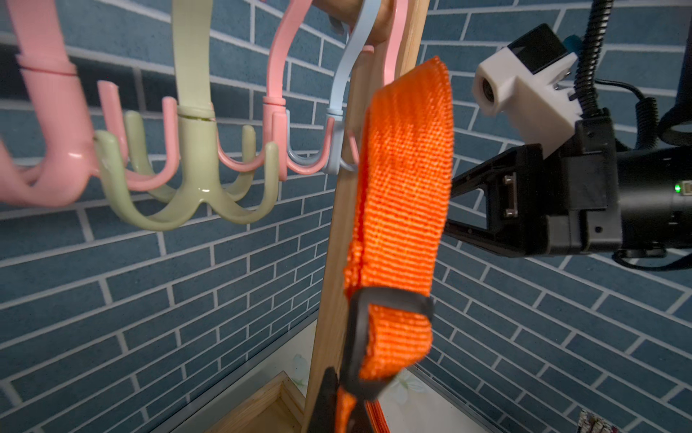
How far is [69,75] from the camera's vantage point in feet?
0.270

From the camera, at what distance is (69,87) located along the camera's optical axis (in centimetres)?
8.2

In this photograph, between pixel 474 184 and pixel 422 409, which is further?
pixel 422 409

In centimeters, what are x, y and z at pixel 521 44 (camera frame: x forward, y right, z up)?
(16.2, 12.2, 11.7)

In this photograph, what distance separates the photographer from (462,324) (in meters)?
0.552

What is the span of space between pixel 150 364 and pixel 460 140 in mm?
636

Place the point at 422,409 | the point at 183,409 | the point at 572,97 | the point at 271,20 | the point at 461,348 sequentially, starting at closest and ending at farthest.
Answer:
the point at 572,97
the point at 271,20
the point at 183,409
the point at 422,409
the point at 461,348

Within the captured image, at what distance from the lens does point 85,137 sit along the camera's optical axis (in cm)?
8.6

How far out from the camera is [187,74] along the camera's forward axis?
10.3 cm

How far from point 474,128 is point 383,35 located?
1.246 feet

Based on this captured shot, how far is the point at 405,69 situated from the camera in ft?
0.489

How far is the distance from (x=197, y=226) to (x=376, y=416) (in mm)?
352

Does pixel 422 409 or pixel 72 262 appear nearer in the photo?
pixel 72 262

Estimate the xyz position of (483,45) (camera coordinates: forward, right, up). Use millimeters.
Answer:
(406, 243, 291)

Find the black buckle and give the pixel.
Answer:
(390, 300)

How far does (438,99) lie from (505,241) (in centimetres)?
13.5

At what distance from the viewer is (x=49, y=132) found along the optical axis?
0.080 m

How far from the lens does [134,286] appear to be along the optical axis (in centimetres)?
31.2
